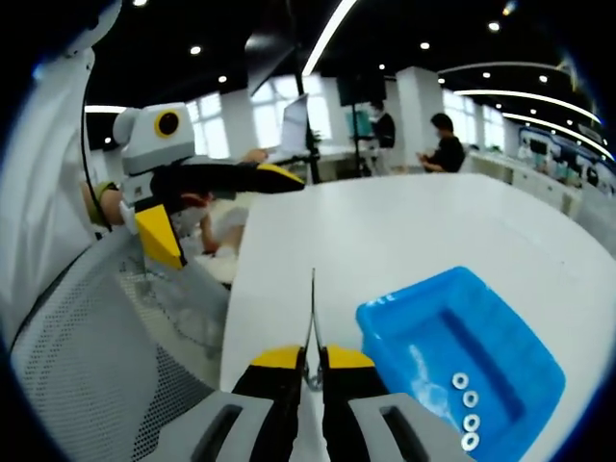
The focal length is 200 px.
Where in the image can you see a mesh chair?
[116, 328]

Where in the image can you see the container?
[463, 361]

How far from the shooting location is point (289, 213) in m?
0.484

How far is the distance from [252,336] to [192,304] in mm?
84

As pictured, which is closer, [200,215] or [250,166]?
[250,166]

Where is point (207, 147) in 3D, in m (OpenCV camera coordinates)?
(-2.005, -1.923, 3.277)

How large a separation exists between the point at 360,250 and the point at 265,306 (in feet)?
0.529

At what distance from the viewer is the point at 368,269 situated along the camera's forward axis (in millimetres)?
259

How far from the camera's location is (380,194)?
530 millimetres

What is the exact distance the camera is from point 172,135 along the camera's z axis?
137 mm

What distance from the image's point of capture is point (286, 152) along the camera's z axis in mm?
823

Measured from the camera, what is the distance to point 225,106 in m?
2.958

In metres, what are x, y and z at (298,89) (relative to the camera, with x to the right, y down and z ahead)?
(-0.049, -0.665, 0.681)

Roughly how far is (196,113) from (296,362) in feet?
14.646

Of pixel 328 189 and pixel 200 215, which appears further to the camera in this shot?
pixel 200 215

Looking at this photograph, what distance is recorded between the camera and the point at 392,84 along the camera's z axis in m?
2.945

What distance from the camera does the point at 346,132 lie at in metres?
3.469

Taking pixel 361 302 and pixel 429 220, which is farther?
pixel 429 220

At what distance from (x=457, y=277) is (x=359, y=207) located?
33.3 cm
